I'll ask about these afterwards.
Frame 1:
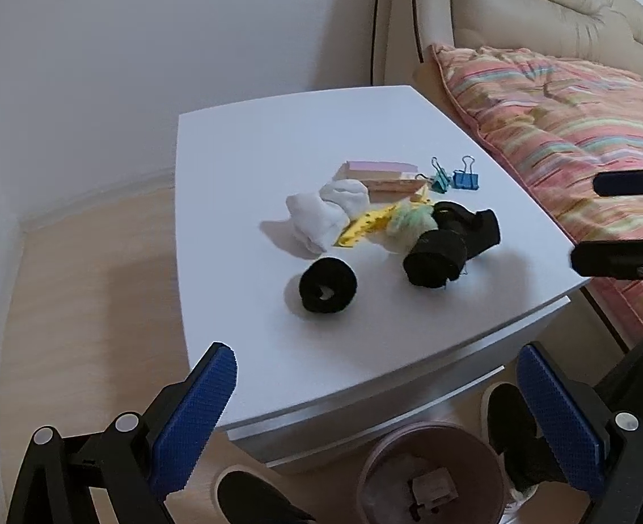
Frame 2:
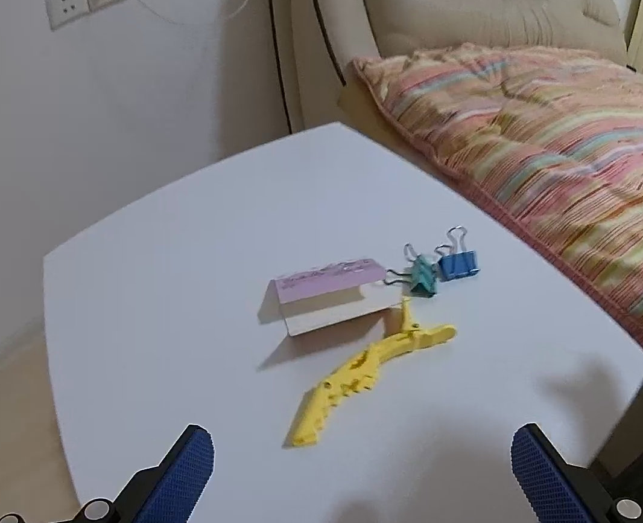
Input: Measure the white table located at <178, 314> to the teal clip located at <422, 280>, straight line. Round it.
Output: Straight line: 6 in.
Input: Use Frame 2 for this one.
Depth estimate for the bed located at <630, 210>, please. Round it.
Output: That's 15 in.
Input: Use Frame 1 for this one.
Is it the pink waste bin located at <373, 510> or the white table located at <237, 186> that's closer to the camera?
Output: The white table is closer to the camera.
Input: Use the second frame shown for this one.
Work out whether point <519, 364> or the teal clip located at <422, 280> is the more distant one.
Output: It would be the teal clip located at <422, 280>.
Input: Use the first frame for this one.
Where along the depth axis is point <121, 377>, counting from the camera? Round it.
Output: Its depth is about 27 in.
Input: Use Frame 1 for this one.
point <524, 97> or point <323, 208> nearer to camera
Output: Point <323, 208> is closer.
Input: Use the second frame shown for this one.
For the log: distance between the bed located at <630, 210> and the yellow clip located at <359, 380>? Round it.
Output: approx 19 in
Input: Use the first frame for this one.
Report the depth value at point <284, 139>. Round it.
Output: 14 in from the camera.
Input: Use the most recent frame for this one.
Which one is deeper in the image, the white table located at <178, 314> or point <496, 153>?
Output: Point <496, 153> lies farther out.
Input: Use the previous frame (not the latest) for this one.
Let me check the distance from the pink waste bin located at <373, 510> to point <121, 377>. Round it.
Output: The distance is about 23 in.
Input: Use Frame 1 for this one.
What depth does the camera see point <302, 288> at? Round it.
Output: Its depth is about 9 in.
